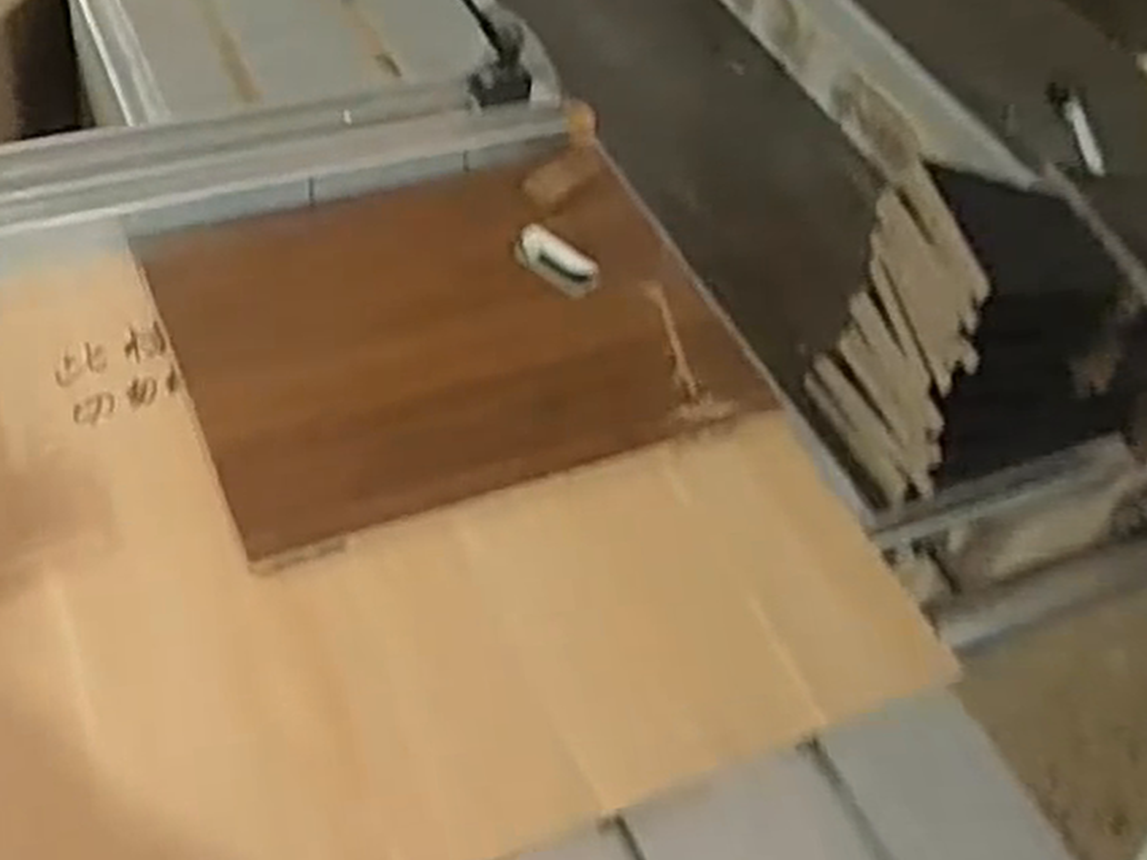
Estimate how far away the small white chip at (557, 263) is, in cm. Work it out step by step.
Edge pixels: (518, 236), (596, 286)
Actual span ≈ 7.7 cm
Span in pixels = √((596 - 518)² + (286 - 236)²) = 93 px
Focal length ≈ 1230 px
Depth = focal length × actual span / span in pixels = 1230 × 7.7 / 93 = 101.8 cm
